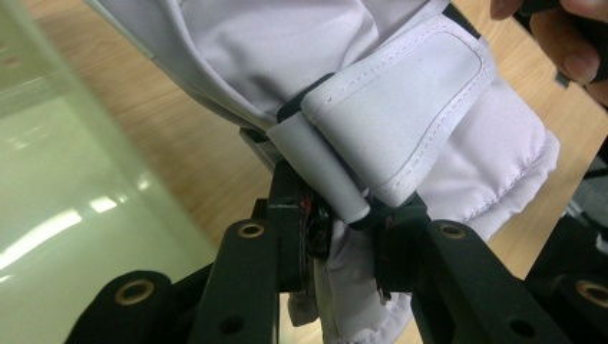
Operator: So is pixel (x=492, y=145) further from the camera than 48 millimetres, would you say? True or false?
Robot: true
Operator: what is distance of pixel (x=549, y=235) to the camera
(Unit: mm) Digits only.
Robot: 361
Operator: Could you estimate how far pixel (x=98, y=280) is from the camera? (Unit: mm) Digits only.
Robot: 205
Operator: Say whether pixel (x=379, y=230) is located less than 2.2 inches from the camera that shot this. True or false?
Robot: false
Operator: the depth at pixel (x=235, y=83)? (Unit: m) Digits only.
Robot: 0.083
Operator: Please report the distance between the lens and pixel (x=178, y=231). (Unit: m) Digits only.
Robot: 0.230
